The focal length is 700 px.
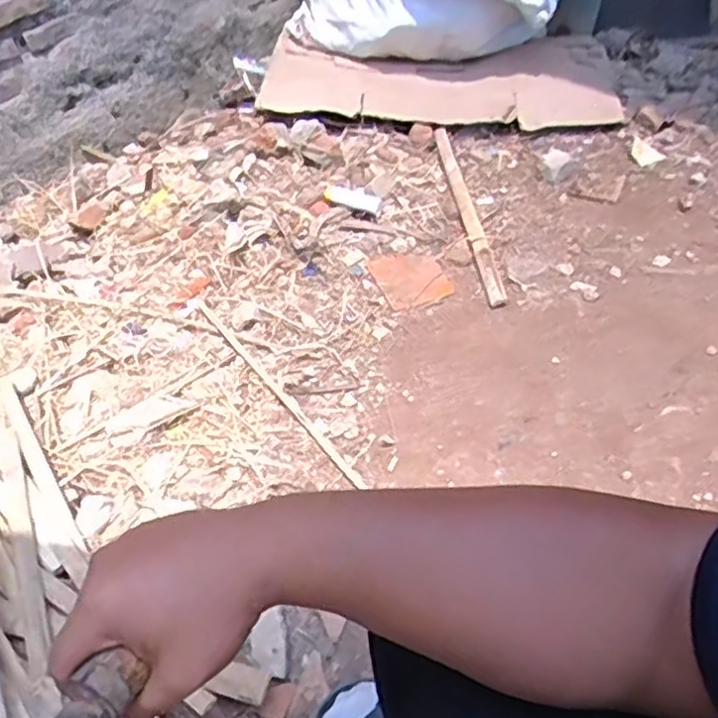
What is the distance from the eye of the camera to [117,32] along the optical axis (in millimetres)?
1630

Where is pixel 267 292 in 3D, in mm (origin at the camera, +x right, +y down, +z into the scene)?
(-167, -122, 1270)

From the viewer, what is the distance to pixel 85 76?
1.609 meters

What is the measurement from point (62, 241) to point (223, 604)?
48.82 inches

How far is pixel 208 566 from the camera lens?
34.3cm

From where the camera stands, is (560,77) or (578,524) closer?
(578,524)

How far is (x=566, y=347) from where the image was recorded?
45.64 inches

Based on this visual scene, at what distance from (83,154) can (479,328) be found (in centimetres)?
103.9

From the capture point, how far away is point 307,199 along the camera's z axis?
144.3cm

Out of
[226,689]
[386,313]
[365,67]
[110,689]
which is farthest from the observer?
[365,67]

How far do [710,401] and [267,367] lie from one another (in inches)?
27.15

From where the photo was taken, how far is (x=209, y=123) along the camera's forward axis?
5.838 ft

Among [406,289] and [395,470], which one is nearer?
[395,470]

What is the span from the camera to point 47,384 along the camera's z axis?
3.713 ft

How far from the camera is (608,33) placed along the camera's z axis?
5.764 feet

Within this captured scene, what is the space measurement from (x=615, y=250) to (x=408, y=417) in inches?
22.78

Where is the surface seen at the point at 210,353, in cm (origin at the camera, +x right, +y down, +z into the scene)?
(-24.8, -0.9, 116.5)

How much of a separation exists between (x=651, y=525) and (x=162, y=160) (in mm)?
1520

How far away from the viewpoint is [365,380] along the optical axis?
1130 mm

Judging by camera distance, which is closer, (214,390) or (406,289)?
(214,390)

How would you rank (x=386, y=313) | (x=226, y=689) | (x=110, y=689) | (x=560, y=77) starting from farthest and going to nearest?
(x=560, y=77), (x=386, y=313), (x=226, y=689), (x=110, y=689)

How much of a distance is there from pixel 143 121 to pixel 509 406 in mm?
1207

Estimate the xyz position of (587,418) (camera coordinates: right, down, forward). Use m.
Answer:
(0.349, 0.090, 1.063)
